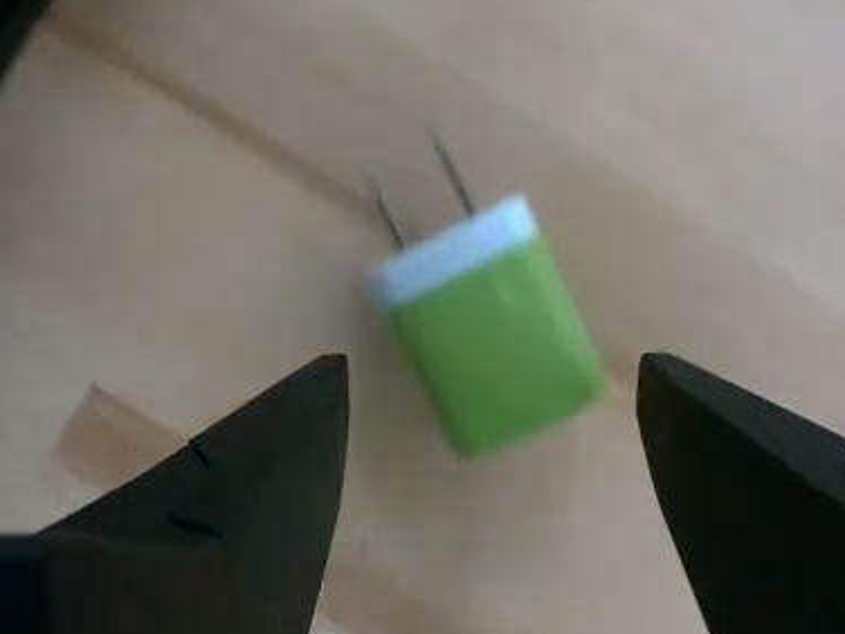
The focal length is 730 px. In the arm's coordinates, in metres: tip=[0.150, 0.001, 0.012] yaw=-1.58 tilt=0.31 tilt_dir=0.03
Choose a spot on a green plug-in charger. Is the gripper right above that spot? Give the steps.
Green plug-in charger: at (491, 340)
Where the gripper would land: (498, 378)
Gap right in the picture ≈ -0.001 m
Gap up in the picture ≈ 0.006 m
Picture right, in the arm's axes = (cos(yaw), sin(yaw)) = (cos(-1.58), sin(-1.58)) = (-0.009, -1.000)
Picture up, in the arm's axes = (-sin(yaw), cos(yaw)) = (1.000, -0.009)
Move = gap right × picture right + gap up × picture up = -0.001 × (-0.009, -1.000) + 0.006 × (1.000, -0.009) = (0.006, 0.001) m
New position = tip + move = (0.150, 0.001) + (0.006, 0.001) = (0.156, 0.002) m
Distance to move = √(0.006² + 0.001²) = 0.006 m
Lined up (within 0.02 m)? 0.006 < 0.02, so yes
